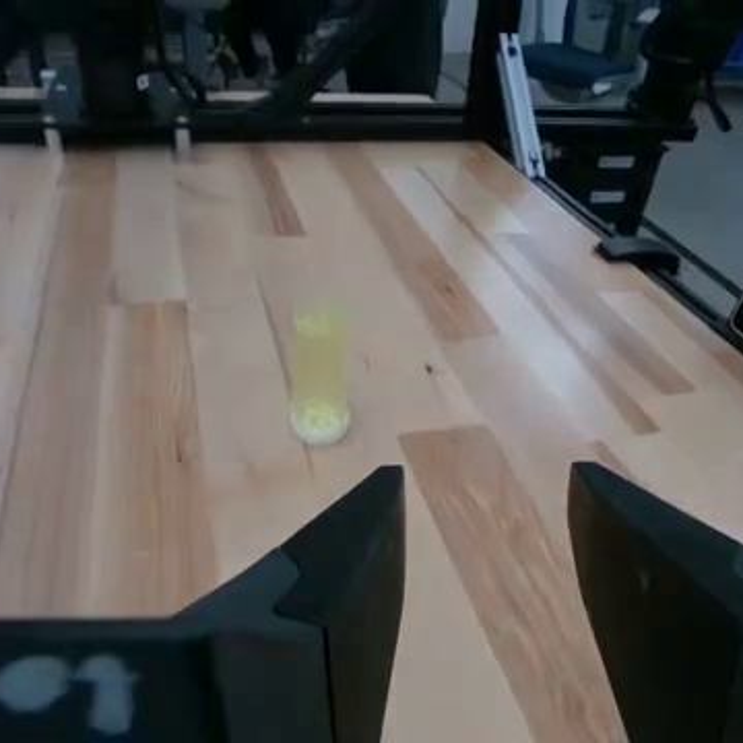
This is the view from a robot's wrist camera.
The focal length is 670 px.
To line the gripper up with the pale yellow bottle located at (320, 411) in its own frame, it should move 6 cm to the left and 6 cm down.
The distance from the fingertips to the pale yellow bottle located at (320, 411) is 20 cm.
